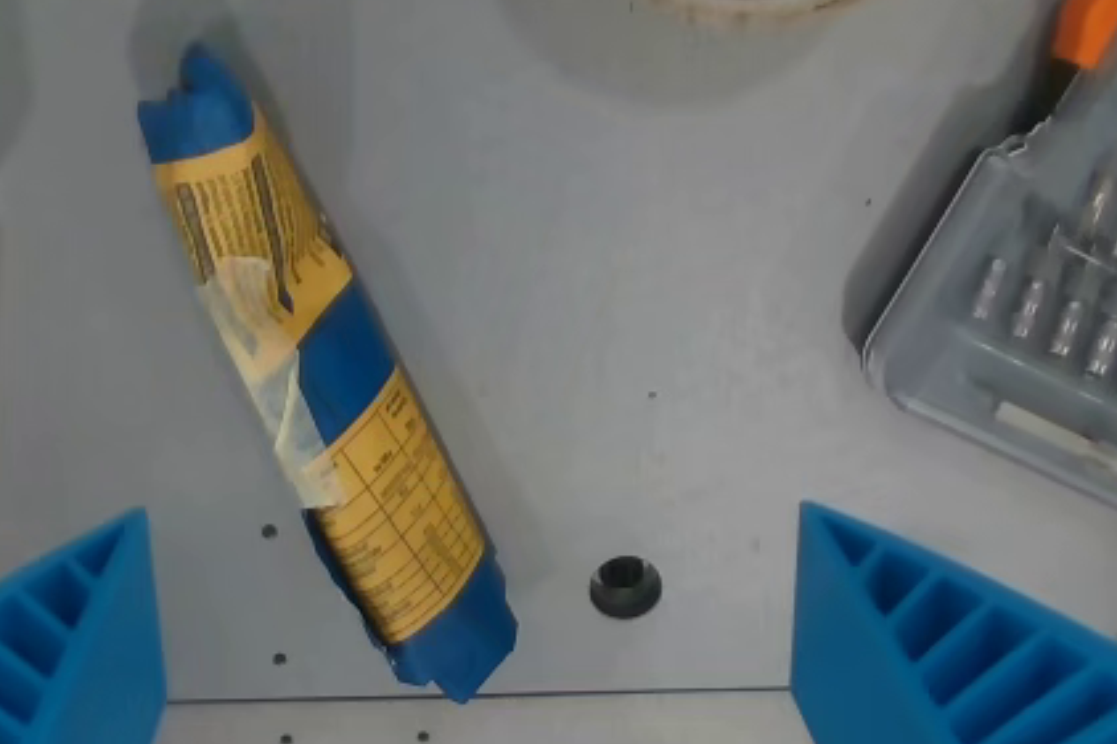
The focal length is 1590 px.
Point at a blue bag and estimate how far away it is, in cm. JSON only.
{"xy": [318, 372], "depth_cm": 34.2}
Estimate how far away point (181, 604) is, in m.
0.401
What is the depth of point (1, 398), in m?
0.376
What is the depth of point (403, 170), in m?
0.354
